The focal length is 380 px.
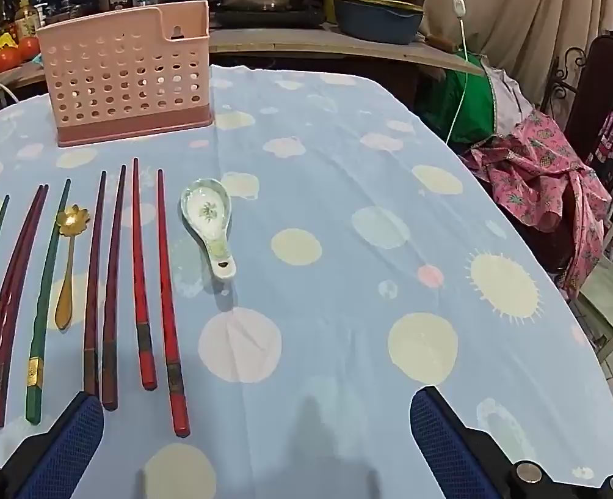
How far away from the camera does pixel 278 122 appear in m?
0.420

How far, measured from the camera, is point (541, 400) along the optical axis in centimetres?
18.7

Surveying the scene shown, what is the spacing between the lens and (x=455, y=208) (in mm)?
323

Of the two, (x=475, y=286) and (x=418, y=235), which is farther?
(x=418, y=235)

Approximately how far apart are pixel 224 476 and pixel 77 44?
399 millimetres

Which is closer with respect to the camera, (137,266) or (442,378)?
(442,378)

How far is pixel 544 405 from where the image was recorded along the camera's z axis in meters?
0.185

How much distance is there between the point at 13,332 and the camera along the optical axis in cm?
18.0

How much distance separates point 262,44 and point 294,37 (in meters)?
0.108

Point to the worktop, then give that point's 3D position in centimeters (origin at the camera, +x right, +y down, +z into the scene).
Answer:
(318,306), at (0.7, 3.3, 22.4)

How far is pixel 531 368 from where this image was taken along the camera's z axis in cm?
20.5

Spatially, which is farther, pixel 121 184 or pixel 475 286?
pixel 121 184

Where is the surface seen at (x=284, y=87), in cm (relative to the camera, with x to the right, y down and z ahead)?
(-2.7, -24.0, 52.2)

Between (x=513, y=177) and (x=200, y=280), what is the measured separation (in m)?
0.938

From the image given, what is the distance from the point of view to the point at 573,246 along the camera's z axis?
31.05 inches

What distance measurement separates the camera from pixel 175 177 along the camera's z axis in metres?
0.315

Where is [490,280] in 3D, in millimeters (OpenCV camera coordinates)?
(137, 20, 257)

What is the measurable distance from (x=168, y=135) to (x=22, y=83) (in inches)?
22.13
